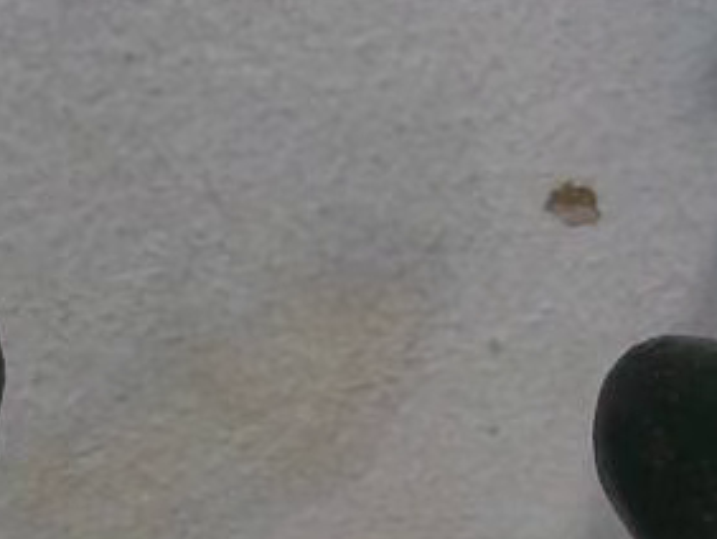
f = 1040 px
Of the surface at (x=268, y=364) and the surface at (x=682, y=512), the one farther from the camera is the surface at (x=268, y=364).
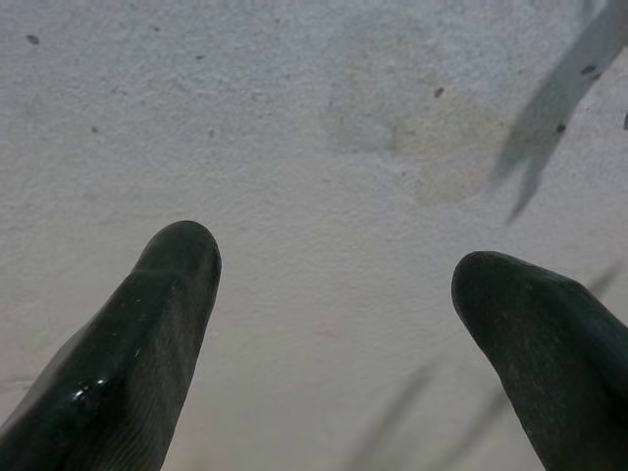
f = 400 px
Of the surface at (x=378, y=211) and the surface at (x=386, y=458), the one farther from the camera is the surface at (x=386, y=458).
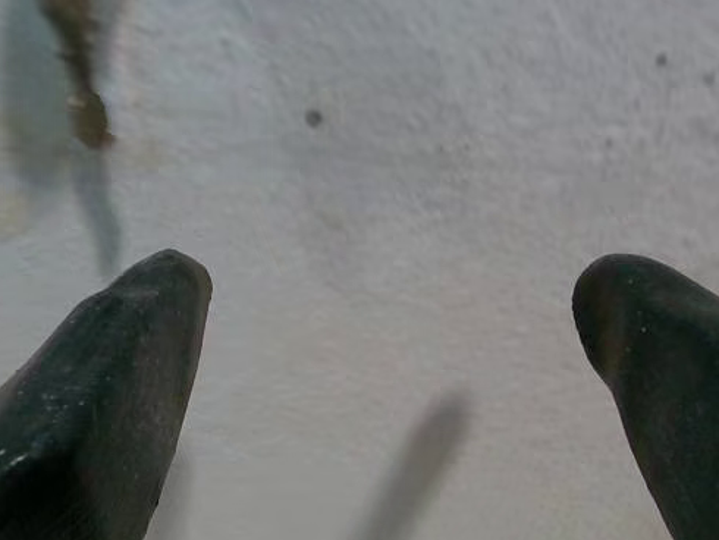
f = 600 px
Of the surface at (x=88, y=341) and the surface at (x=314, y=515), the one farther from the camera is the surface at (x=314, y=515).
